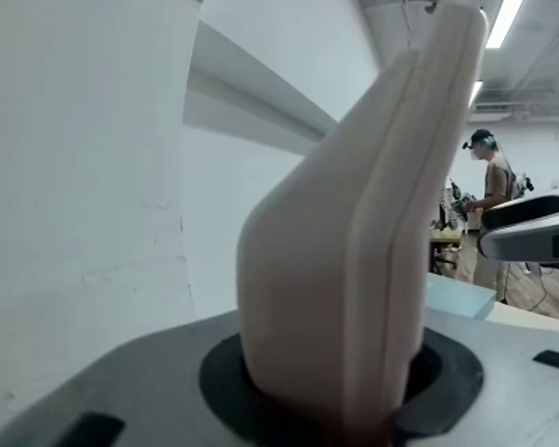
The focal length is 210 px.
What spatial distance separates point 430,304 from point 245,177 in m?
0.69

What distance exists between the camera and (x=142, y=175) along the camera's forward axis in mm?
257

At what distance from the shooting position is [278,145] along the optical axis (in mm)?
802

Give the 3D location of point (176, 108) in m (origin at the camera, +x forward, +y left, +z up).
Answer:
(0.279, 0.157, 0.158)

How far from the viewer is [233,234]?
0.65 m

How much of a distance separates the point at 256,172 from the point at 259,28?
1.411 feet

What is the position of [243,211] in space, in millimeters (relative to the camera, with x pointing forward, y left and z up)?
(681, 113, 36)

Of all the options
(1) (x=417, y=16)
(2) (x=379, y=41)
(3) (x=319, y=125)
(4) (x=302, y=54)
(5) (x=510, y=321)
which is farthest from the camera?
(2) (x=379, y=41)

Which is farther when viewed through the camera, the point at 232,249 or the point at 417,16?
the point at 417,16

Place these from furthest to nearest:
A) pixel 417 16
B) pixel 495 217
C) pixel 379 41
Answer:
pixel 379 41, pixel 417 16, pixel 495 217

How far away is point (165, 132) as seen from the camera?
10.74 inches

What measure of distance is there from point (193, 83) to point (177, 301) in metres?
0.50

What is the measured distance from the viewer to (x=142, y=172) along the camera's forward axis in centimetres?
25.6

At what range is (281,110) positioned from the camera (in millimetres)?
767

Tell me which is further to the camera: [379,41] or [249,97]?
[379,41]

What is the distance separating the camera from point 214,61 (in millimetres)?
437

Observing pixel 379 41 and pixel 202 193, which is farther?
pixel 379 41

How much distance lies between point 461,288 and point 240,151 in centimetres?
84.6

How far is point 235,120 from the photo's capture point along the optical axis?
0.61 metres

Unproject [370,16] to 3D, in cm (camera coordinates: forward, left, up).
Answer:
(149.5, -85.5, 224.4)

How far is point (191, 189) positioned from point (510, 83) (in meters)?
5.35

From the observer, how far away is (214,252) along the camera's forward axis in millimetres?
595

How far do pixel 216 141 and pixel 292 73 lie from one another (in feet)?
1.01
